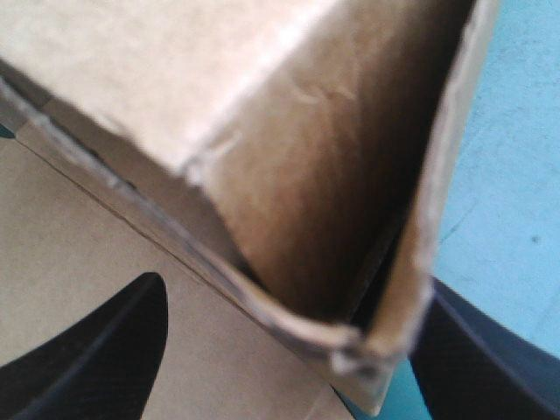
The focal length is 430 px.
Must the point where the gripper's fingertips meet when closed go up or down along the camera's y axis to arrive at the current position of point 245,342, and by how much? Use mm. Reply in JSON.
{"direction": "down", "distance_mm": 46}

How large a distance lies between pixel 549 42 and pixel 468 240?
134 mm

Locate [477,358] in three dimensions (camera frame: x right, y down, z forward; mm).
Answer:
(37, 32, 82)

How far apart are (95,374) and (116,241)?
190 millimetres

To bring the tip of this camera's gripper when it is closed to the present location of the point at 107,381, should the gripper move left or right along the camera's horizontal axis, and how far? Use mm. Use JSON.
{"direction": "left", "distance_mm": 35}

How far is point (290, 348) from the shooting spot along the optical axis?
0.698 ft

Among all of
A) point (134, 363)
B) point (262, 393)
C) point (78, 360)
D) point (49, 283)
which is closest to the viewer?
point (78, 360)

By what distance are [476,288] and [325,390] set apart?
87 mm

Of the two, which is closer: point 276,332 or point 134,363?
point 134,363

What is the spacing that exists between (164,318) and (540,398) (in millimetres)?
90

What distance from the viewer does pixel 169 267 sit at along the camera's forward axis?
24.5 cm

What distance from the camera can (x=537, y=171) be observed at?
0.228 metres

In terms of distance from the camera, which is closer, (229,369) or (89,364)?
(89,364)

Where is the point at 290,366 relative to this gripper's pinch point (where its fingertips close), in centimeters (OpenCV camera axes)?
(0.4, 5.4, 9.0)

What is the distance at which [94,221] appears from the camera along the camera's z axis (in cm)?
26.7

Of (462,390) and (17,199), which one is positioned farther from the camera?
(17,199)

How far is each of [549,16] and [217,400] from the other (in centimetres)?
28.9

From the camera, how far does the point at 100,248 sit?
10.18 inches

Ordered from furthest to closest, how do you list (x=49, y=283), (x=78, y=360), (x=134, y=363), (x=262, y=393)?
(x=49, y=283) → (x=262, y=393) → (x=134, y=363) → (x=78, y=360)

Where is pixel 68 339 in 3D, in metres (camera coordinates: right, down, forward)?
(-0.040, 0.029, 0.084)

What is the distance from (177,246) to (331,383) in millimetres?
111

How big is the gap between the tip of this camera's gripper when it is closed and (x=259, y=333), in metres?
0.107

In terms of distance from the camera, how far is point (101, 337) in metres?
0.085

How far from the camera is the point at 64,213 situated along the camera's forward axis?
10.77 inches

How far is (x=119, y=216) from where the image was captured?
26.7 centimetres

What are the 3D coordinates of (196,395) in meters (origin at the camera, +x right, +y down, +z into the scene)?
(-0.041, 0.101, 0.214)

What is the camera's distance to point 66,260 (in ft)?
0.851
